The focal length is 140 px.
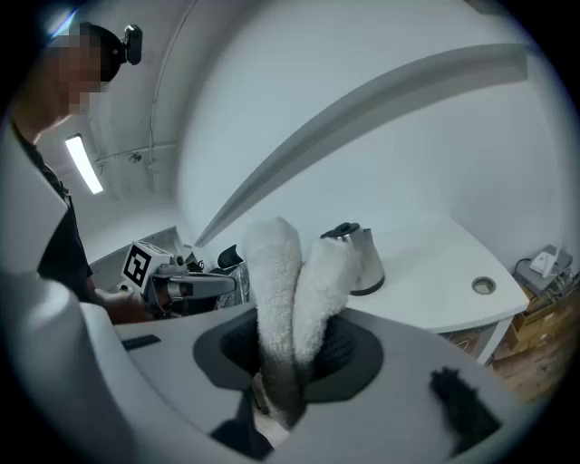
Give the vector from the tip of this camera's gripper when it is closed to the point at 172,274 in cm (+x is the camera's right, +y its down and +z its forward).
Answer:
(-19.3, 2.0, 7.7)

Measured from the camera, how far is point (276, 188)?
3.364 ft

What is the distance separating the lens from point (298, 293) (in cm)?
7.3

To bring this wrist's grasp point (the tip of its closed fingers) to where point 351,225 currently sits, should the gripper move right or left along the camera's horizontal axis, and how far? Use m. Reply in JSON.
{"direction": "right", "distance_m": 0.192}

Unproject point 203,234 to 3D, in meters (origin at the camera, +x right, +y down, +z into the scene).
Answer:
(-1.554, 0.060, 2.186)

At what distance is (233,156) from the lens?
96.1cm

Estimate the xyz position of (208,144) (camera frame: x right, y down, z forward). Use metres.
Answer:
(-0.822, -0.864, 1.115)

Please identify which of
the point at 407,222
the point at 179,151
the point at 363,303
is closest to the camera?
the point at 363,303

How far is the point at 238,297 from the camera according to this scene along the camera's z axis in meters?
0.976

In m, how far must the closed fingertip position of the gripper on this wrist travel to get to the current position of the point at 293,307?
0.038

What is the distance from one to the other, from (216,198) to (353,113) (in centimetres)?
141.8

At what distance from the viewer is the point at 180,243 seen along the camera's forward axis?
311.8 centimetres

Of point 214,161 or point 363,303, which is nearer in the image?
point 363,303

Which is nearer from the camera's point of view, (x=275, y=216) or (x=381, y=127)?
(x=381, y=127)

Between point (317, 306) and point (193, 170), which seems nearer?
point (317, 306)

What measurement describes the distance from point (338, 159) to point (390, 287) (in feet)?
2.189

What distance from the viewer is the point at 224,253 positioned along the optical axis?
121.8 centimetres

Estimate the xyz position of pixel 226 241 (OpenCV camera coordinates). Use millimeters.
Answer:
(-993, 162, 1972)

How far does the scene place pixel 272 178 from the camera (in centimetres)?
101.2

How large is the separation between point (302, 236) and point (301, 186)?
37.9 cm

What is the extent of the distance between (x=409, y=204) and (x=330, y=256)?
2.521ft

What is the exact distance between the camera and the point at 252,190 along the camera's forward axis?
47.10 inches

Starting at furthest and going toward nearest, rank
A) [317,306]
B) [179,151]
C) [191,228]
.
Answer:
[191,228] → [179,151] → [317,306]

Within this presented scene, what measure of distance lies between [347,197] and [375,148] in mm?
303

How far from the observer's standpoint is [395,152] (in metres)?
0.513

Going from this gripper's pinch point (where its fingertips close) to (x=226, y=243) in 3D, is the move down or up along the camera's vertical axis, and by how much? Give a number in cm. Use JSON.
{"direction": "down", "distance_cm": 13.9}

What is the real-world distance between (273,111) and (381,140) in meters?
0.600
